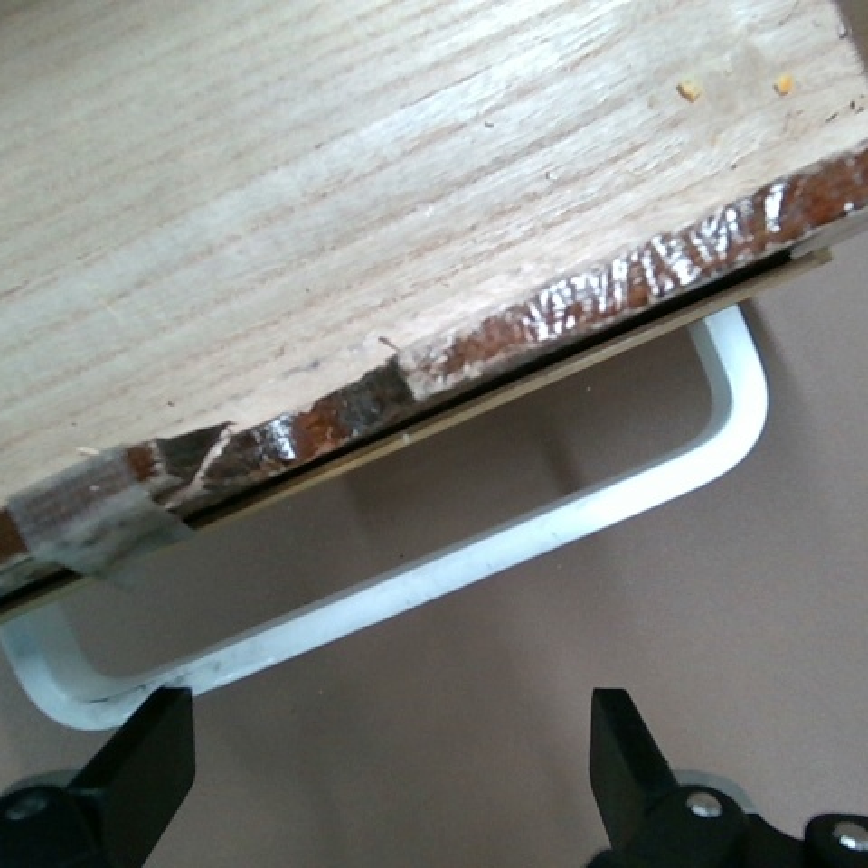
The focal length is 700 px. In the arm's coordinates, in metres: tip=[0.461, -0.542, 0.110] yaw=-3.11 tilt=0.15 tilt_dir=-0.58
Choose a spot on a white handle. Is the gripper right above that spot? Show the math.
White handle: pixel (58, 677)
Where the gripper would land: (452, 594)
Error right in the picture ≈ -0.070 m
Error up in the picture ≈ 0.012 m (measured parallel to the ground, though from here the point appears below the landing spot)
Picture right, in the arm's axes = (cos(yaw), sin(yaw)) = (cos(-3.11), sin(-3.11)) = (-1.000, -0.032)
Picture up, in the arm's axes = (-sin(yaw), cos(yaw)) = (0.032, -1.000)
Move = error right * picture right + error up * picture up = -0.070 * (-1.000, -0.032) + 0.012 * (0.032, -1.000) = (0.070, -0.010) m
New position = tip + move = (0.461, -0.542) + (0.070, -0.010) = (0.531, -0.552) m
Length of the move = sqrt(0.070^2 + (-0.010)^2) = 0.071 m
Lined up (within 0.02 m)? 0.071 >= 0.02, so no
